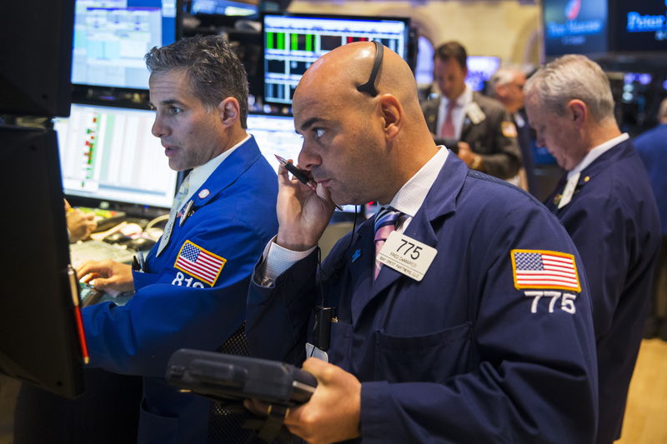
**What's the camera's distance to the flat screen monitor at (317, 42)?
Options: 3.01 meters | 1.87 meters | 4.84 meters | 7.78 meters**
3.01 meters

**how wide would u say the stylus pen at (77, 314) is
Options: 0.03 meters | 0.04 meters | 0.02 meters | 0.01 meters**
0.01 meters

**Is the striped tie at (173, 213) farther from the camera than the handheld trading device at (243, 383), or is it the other way around?
Options: the striped tie | the handheld trading device**
the striped tie

**I'd like the real length of the stylus pen at (77, 314), please.
Options: 0.15 meters | 0.09 meters**
0.15 meters

